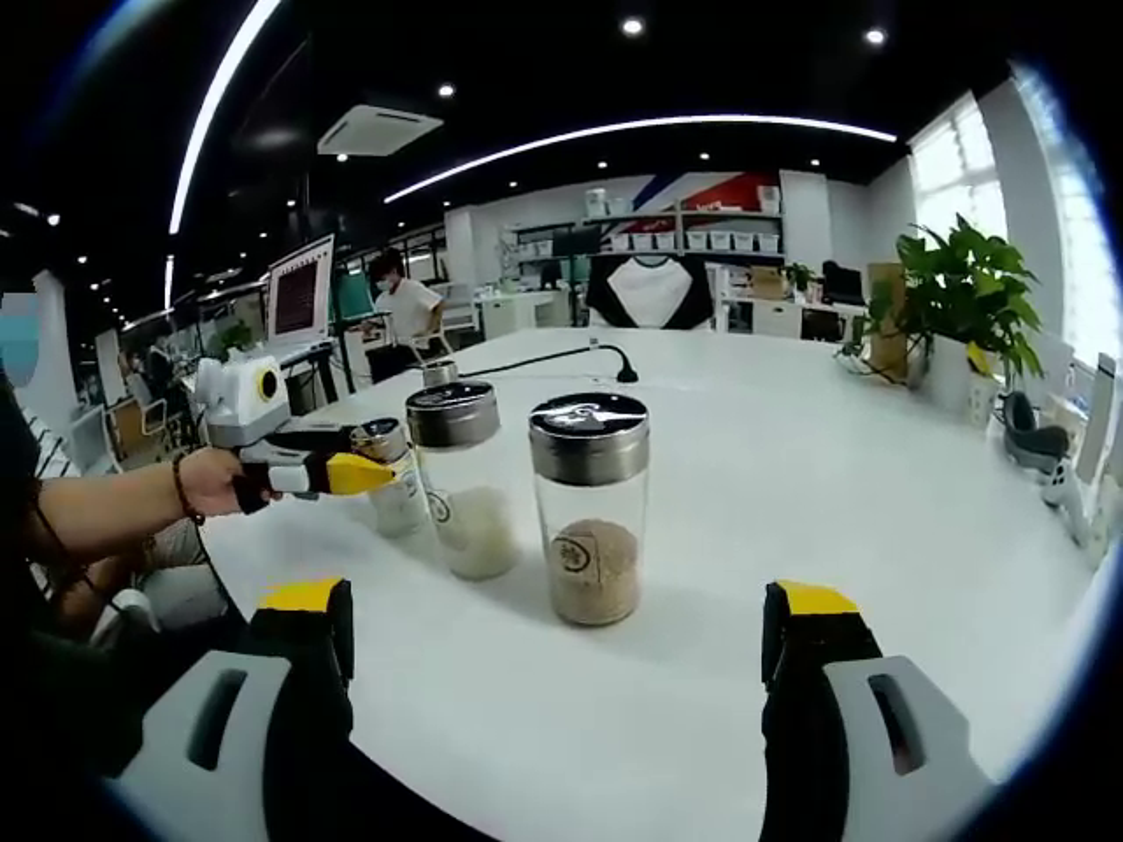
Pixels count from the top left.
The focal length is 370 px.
**Question:** Can I get the width of the seasoning bottle at (590, 448)? A rough figure will do.
**Answer:** 48 mm

